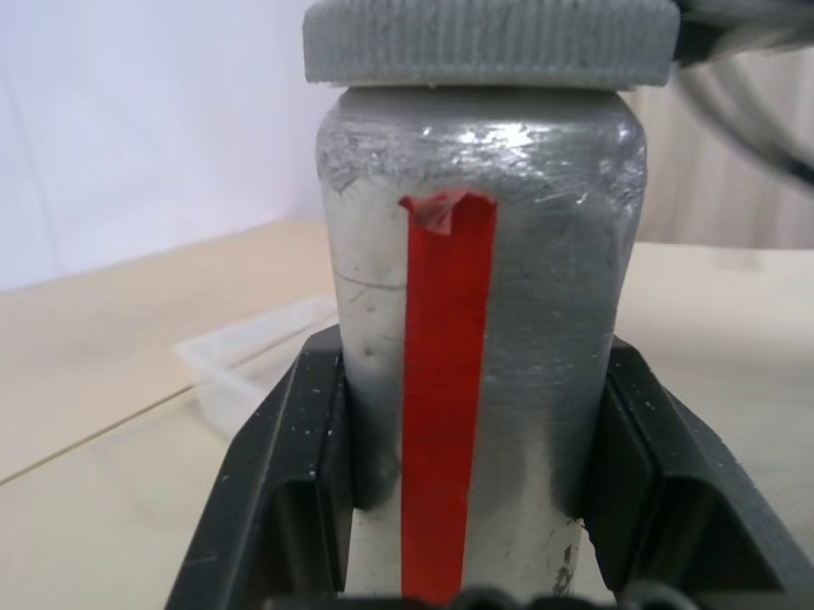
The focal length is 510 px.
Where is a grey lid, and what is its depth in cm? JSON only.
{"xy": [538, 43], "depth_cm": 5.5}
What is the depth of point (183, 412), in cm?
28.2
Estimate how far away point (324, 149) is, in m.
0.06
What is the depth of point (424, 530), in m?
0.07
